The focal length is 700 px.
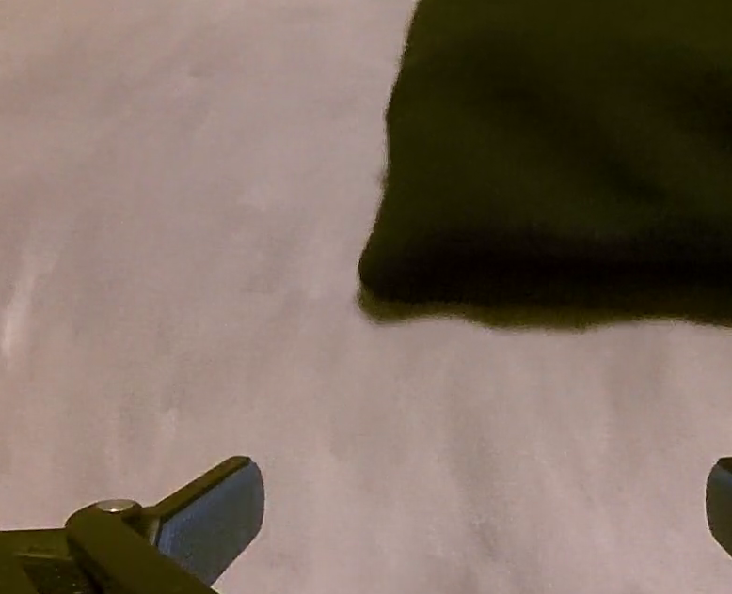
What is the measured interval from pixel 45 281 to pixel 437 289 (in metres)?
0.199

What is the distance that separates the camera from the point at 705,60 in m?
0.231

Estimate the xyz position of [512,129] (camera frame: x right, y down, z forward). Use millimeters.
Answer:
(54, -64, 256)

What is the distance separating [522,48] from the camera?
262 millimetres

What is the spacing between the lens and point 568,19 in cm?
26.5

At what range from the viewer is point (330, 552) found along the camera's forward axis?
22.4 cm

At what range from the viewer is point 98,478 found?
259 millimetres

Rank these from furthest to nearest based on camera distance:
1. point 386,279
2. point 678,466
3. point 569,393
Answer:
point 386,279 → point 569,393 → point 678,466

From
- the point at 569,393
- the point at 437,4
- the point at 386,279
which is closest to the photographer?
the point at 569,393

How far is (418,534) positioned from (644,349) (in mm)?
104

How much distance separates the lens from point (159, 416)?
0.270m

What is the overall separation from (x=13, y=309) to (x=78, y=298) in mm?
41

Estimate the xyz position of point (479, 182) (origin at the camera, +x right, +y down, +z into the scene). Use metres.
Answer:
(0.041, -0.042, 0.253)

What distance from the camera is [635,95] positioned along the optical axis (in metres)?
0.239

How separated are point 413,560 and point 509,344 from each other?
8.7 cm

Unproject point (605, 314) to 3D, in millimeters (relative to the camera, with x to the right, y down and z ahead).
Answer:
(89, 7, 252)

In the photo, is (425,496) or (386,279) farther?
(386,279)

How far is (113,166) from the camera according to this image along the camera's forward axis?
0.371 m

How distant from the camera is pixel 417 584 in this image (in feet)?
0.692

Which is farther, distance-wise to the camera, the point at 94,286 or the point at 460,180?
the point at 94,286

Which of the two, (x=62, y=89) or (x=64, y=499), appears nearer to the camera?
(x=64, y=499)

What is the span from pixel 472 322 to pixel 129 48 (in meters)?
0.329

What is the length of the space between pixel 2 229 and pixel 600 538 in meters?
0.340
